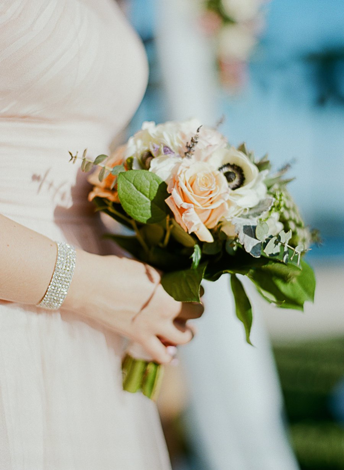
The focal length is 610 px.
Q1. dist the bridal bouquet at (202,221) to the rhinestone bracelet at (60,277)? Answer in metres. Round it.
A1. ~0.13 metres

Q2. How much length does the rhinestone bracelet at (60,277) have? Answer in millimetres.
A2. ~58 millimetres

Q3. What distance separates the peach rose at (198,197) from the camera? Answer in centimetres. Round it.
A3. ~52 centimetres

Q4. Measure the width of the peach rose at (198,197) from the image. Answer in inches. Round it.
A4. ~3 inches

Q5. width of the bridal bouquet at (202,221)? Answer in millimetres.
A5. ~221 millimetres

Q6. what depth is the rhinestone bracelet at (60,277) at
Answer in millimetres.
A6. ~527 millimetres

